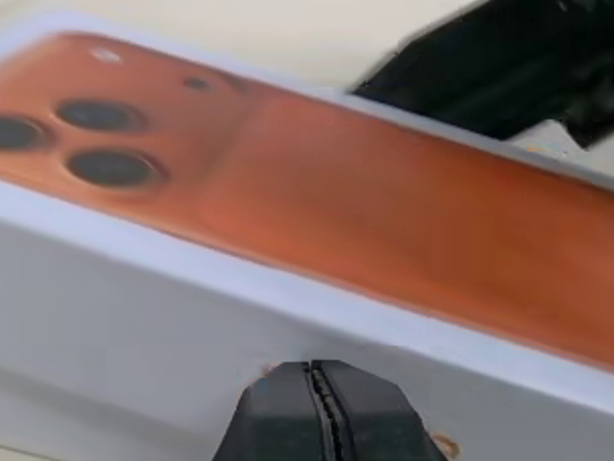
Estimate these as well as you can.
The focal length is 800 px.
> Find the depth of point [322, 433]. [centimeters] Leave out the unit.
7.4
> Please compute the straight-line distance between point [427, 330] and point [441, 354]. [centimeters] Leave out the unit.
0.5
> Say which is more distant from the camera: point [233, 290] or point [590, 298].
point [590, 298]
> What's the camera's distance to point [427, 330], in centimeters? Leave out the unit.
10.3
> Check which of point [441, 354] and point [580, 219] is farther from the camera.
point [580, 219]
